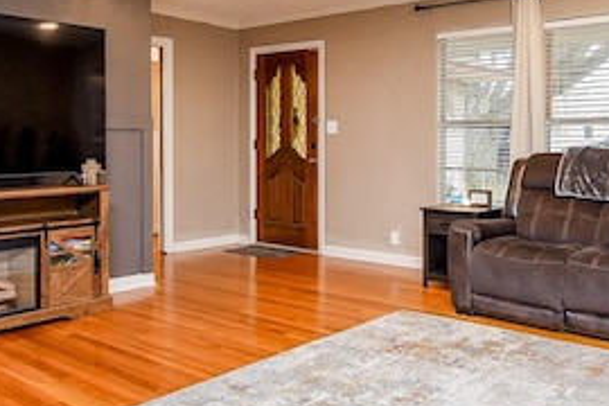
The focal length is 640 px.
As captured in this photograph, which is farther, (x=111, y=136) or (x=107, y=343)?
(x=111, y=136)

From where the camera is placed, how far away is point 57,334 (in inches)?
158

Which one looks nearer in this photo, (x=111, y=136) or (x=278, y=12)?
(x=111, y=136)

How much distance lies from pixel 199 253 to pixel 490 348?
3835 millimetres

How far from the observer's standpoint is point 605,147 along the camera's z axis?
4319mm

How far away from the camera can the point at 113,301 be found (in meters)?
4.65

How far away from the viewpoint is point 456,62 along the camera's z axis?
5.43 metres

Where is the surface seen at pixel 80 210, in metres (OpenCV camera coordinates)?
(-1.48, 0.04, 4.56)

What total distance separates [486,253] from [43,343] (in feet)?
8.62

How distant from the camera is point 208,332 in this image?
3.92m

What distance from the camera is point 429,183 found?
5657mm

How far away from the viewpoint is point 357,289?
16.2 ft

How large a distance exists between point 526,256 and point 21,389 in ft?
9.02

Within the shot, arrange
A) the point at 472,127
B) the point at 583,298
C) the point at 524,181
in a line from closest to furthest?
1. the point at 583,298
2. the point at 524,181
3. the point at 472,127

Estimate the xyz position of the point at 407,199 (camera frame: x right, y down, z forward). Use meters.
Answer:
(0.98, -0.04, 5.85)

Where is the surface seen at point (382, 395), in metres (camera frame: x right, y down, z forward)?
(0.36, 0.83, 2.82)

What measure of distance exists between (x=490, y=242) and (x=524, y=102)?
1355mm

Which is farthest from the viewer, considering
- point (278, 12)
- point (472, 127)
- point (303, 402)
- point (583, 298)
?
point (278, 12)

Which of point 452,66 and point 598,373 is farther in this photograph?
point 452,66

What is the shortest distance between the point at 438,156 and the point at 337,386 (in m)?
3.09

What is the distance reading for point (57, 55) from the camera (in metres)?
4.25

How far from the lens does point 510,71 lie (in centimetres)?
506

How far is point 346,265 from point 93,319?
2.42 meters
